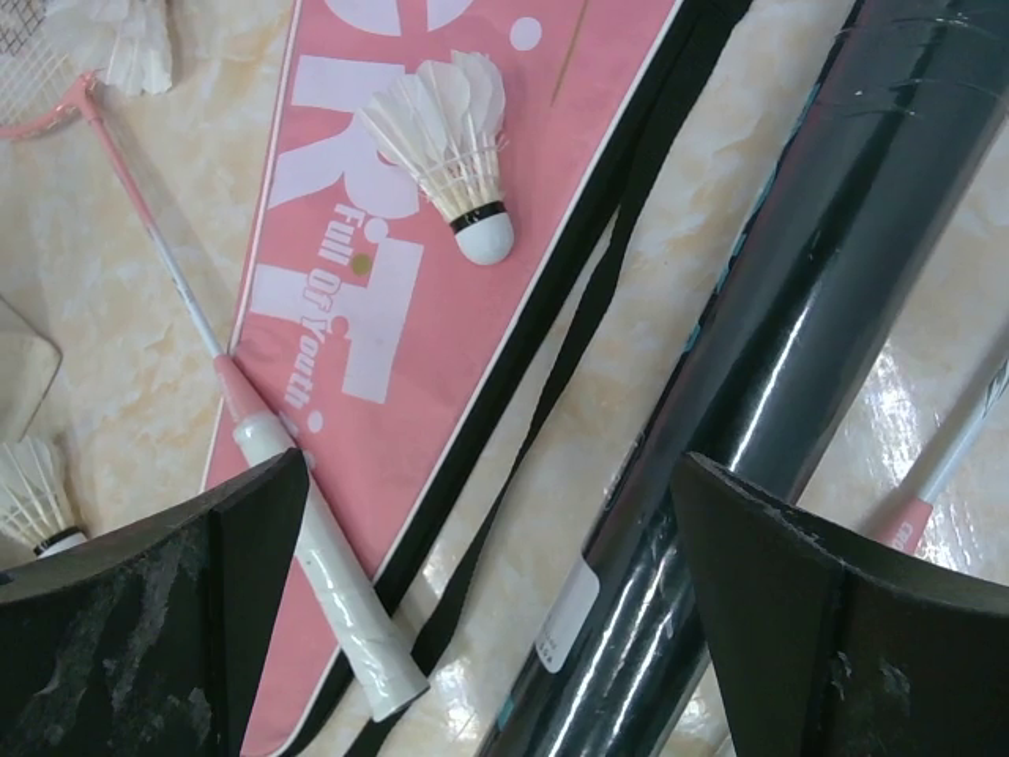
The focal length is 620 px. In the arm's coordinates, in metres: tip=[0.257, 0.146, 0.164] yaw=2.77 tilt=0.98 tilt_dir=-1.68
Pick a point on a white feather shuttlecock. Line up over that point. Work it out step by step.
White feather shuttlecock: pixel (37, 513)
Where the gripper would land: (609, 445)
Offset right in the image ≈ -0.352 m
Offset up in the image ≈ -0.047 m
Image right, in the arm's axes = (cos(yaw), sin(yaw)) = (cos(2.77), sin(2.77)) = (-0.932, 0.363)
Image up, in the arm's axes = (-sin(yaw), cos(yaw)) = (-0.363, -0.932)
Move = offset right × image right + offset up × image up = -0.352 × (-0.932, 0.363) + (-0.047) × (-0.363, -0.932) = (0.345, -0.084) m
New position = tip + move = (0.257, 0.146) + (0.345, -0.084) = (0.602, 0.062) m
Distance to move = √(0.345² + (-0.084)²) = 0.355 m
Lined up before moving (within 0.02 m)? 0.355 ≥ 0.02, so no
